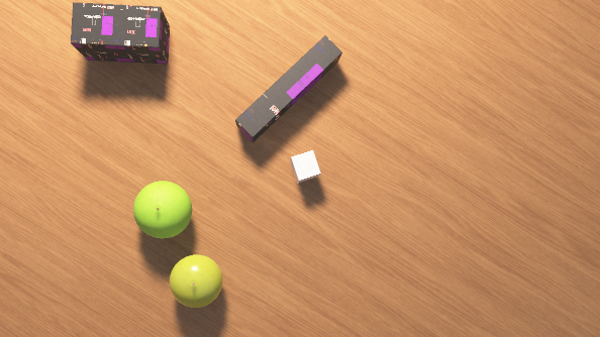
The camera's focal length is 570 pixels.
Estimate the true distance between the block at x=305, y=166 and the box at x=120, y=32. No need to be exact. 32 cm
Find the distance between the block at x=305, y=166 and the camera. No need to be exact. 83 cm
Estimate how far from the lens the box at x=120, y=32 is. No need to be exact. 80 cm
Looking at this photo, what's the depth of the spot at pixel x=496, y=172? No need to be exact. 90 cm
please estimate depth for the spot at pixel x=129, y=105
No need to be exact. 87 cm
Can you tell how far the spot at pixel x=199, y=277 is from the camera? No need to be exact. 78 cm
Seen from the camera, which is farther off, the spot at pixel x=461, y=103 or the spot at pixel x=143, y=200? the spot at pixel x=461, y=103
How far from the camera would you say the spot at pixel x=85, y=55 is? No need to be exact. 85 cm
